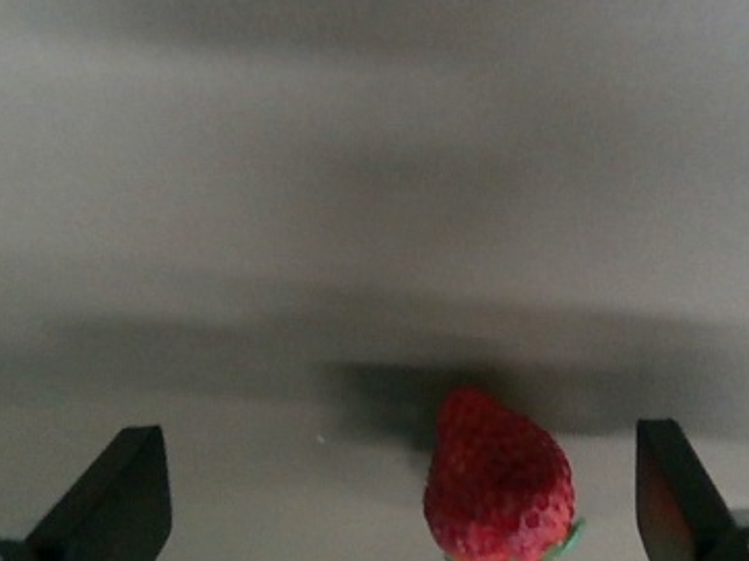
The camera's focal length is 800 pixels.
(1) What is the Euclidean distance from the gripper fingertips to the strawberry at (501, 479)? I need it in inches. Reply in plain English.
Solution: The gap between the jaw tips and the strawberry at (501, 479) is about 1.1 inches.
